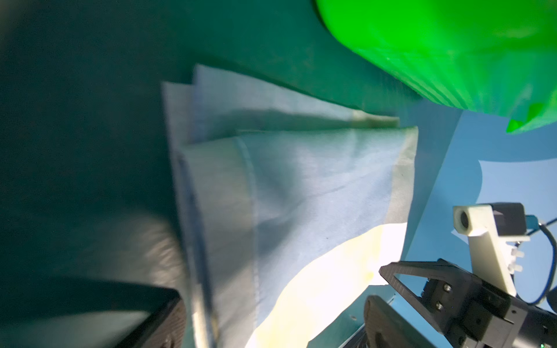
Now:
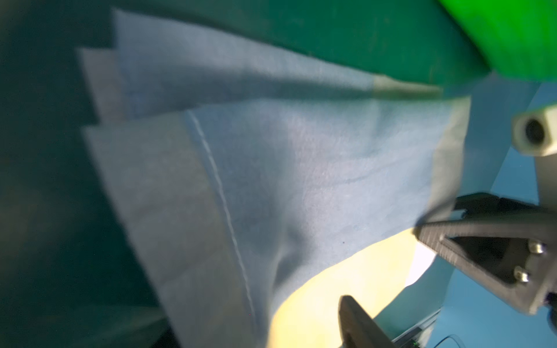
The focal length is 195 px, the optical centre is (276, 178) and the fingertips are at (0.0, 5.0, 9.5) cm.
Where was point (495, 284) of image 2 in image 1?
[424, 309]
